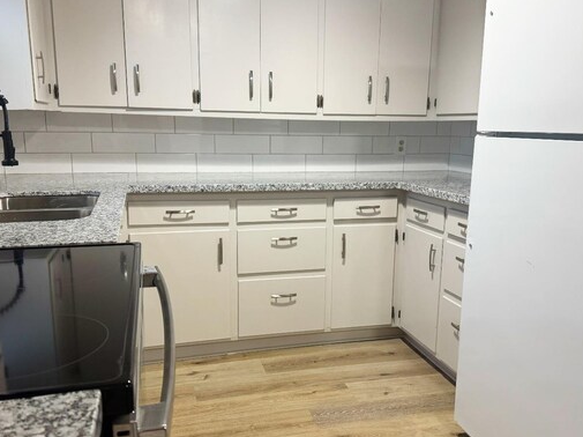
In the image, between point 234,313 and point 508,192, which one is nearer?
point 508,192

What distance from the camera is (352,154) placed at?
3.39m

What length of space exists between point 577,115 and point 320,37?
180 cm

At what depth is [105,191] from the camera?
2421 mm

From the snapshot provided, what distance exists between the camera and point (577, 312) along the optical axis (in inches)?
55.4

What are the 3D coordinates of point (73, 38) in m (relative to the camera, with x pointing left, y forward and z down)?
(1.07, 2.67, -0.88)

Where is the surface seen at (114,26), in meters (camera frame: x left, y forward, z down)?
(0.88, 2.71, -0.95)

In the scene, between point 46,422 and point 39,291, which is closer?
point 46,422

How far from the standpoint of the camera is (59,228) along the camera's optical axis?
5.07 feet

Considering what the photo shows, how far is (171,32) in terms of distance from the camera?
2759mm

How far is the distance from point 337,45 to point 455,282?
1444 mm

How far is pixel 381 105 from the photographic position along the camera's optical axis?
3101mm

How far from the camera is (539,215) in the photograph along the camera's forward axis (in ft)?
5.06

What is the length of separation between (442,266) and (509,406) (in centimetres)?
92

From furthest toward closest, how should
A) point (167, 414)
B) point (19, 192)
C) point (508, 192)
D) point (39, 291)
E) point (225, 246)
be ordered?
point (225, 246), point (19, 192), point (508, 192), point (39, 291), point (167, 414)

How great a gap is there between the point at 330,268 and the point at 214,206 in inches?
28.7

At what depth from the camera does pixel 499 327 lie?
1.75 meters

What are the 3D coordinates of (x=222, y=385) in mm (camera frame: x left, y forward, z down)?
(331, 2541, 800)

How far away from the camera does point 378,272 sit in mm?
2988

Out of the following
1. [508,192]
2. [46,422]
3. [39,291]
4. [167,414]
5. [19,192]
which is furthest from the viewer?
[19,192]

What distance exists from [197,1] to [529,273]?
2.09 m

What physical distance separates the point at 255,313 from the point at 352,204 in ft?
2.58
